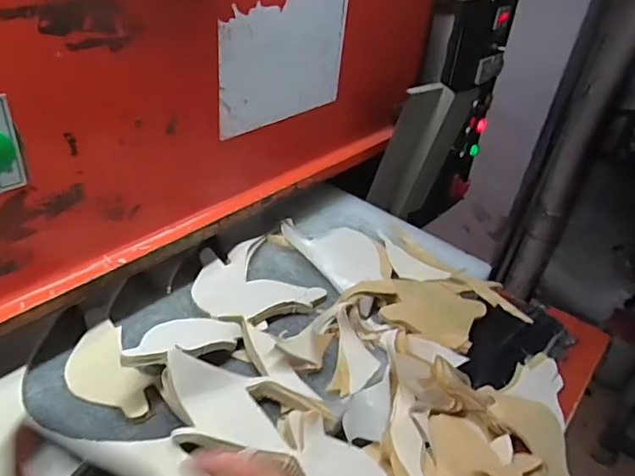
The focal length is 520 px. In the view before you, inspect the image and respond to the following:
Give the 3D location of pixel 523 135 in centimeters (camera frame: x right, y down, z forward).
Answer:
(69.5, -34.4, 176.6)

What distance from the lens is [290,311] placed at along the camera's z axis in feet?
2.319

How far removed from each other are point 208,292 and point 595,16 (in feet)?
4.566

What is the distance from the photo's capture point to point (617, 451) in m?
1.752

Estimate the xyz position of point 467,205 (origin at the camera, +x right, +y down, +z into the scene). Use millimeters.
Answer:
(573, -124, 1998)

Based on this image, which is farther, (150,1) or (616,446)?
(616,446)

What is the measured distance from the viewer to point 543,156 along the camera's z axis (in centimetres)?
179.4

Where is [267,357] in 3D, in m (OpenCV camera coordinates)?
(-0.058, 0.139, 0.608)

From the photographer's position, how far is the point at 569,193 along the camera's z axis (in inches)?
75.04

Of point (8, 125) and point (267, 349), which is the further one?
point (267, 349)

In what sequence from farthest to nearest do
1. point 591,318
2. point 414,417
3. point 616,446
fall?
1. point 591,318
2. point 616,446
3. point 414,417

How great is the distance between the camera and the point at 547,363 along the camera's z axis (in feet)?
2.229

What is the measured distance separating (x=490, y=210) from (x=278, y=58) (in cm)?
146.0

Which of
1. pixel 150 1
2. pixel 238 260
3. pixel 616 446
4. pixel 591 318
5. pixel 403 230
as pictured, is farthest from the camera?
pixel 591 318

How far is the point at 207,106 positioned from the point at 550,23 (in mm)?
1278

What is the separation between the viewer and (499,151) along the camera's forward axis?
1843 mm

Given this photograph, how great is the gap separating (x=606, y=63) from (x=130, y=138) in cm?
147.2

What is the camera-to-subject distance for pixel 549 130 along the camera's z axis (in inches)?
68.08

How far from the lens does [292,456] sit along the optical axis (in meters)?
0.521

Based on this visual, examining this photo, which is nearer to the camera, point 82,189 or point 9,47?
point 9,47

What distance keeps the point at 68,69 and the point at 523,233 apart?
1.827m

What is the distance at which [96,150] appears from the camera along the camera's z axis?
0.546m

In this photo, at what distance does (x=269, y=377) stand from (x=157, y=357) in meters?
0.127
